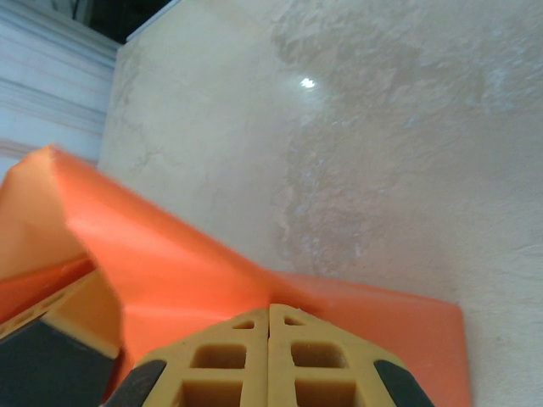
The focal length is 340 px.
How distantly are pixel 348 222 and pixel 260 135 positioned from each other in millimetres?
137

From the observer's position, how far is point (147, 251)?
3.71 inches

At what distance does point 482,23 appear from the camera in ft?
0.70

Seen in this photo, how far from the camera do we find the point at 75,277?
16.7 cm

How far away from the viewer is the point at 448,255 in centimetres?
20.4

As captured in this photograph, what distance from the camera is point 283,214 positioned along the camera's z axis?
0.30 m

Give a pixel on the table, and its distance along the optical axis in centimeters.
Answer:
(307,82), 30.8 centimeters

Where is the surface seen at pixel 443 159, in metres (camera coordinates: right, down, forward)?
(0.113, -0.027, 0.215)

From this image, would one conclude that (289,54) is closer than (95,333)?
No

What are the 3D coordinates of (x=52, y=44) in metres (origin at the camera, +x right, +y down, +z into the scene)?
(-0.409, -0.296, 0.624)

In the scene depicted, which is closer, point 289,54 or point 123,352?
point 123,352

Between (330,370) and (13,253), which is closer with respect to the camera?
(330,370)

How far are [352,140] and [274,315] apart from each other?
8.15 inches

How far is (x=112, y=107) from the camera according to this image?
2.132 feet

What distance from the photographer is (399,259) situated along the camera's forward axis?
22.4 cm

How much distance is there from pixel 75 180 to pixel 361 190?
0.20 m

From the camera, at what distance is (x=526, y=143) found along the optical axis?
0.611 feet

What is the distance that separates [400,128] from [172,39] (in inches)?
16.68
